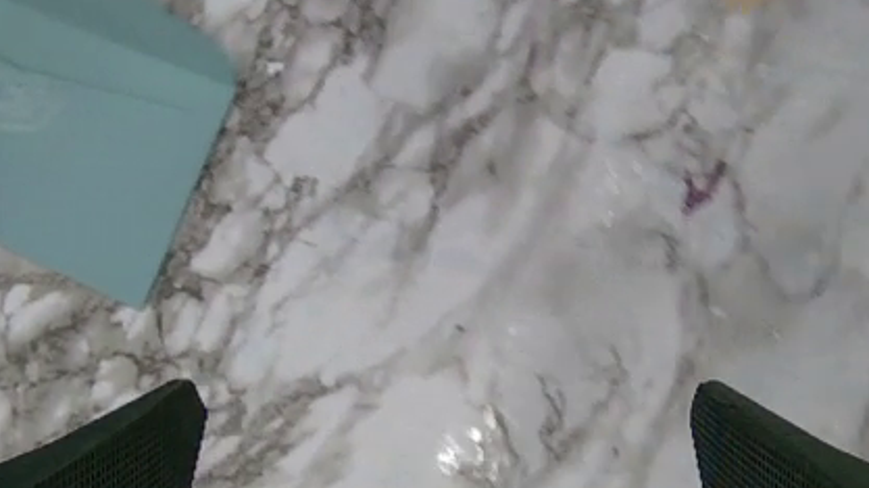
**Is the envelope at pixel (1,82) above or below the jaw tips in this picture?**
above

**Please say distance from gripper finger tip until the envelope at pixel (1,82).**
35.7 centimeters

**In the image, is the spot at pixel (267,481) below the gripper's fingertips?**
yes

